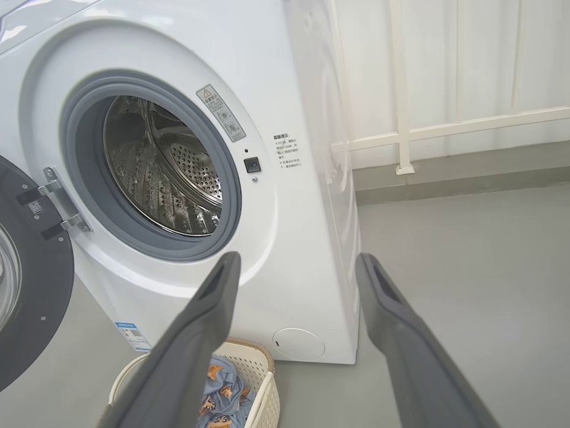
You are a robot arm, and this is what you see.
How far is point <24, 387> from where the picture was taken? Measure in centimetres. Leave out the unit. 75.6
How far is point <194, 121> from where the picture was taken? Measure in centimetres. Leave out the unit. 40.6
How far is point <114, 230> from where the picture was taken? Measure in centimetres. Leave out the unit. 56.1
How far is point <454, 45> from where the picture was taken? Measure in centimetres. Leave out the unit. 95.6
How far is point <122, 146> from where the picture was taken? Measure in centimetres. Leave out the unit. 61.2
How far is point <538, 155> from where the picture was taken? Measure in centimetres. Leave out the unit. 106.2
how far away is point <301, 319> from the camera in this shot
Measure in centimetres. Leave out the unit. 54.0
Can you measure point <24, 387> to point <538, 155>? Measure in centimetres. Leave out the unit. 182.5
